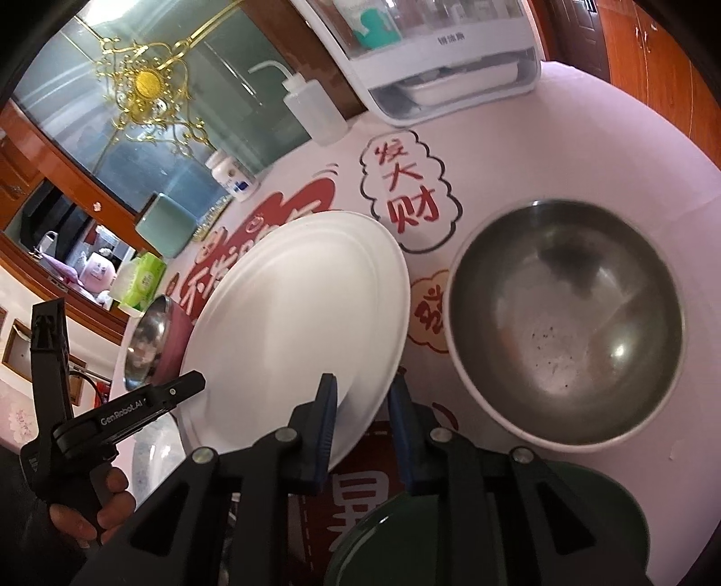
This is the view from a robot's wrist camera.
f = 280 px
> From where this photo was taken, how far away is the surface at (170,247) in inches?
18.9 in
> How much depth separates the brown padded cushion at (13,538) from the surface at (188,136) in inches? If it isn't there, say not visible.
not visible
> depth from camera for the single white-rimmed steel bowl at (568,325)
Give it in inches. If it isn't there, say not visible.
4.4 in
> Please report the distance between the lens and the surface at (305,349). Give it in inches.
6.7 in
